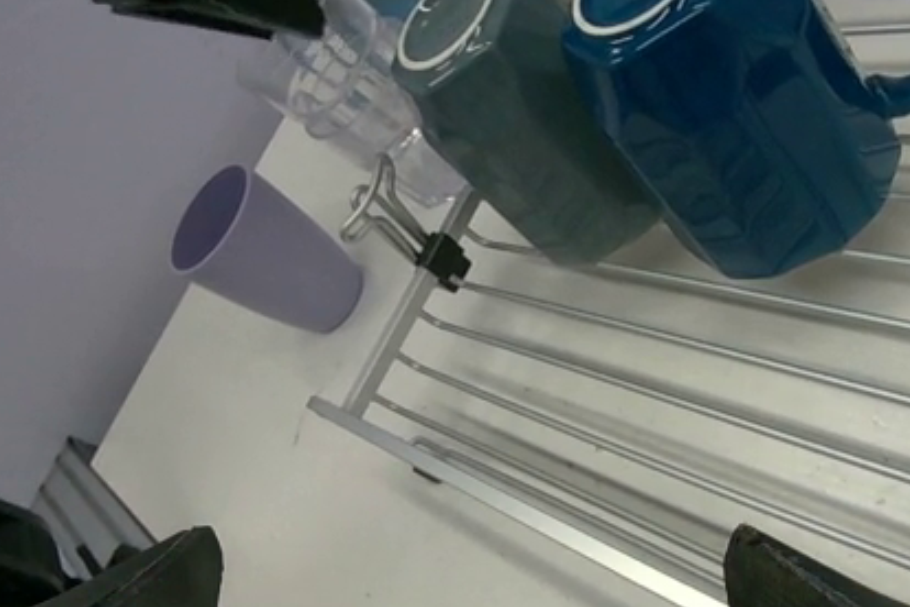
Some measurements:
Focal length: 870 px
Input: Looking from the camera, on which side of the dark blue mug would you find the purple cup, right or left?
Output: left
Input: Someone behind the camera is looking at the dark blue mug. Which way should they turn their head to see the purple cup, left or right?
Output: left
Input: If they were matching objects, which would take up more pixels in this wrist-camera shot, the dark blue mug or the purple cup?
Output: the dark blue mug
